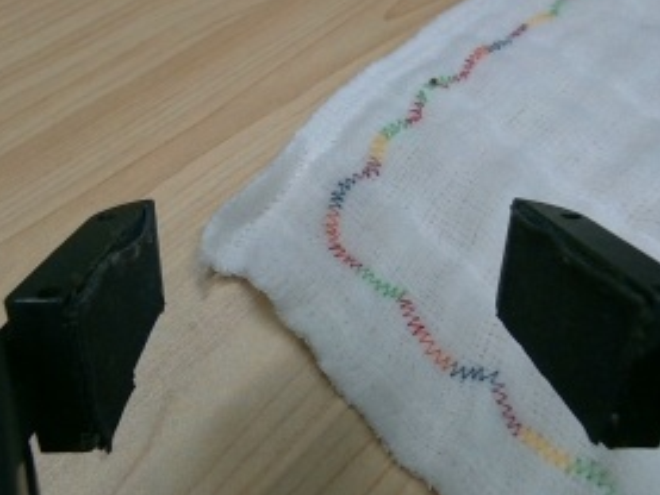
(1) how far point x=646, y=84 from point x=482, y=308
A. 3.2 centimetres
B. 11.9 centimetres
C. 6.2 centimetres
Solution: B
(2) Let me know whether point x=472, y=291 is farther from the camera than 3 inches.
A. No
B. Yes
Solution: B
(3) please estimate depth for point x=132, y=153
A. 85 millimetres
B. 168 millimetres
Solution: B
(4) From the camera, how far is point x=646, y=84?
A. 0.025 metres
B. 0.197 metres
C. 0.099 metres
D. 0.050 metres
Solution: B
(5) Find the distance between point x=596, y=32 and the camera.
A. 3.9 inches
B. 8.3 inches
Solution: B
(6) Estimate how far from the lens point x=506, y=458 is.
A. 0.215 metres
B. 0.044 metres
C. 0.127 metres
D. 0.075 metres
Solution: C
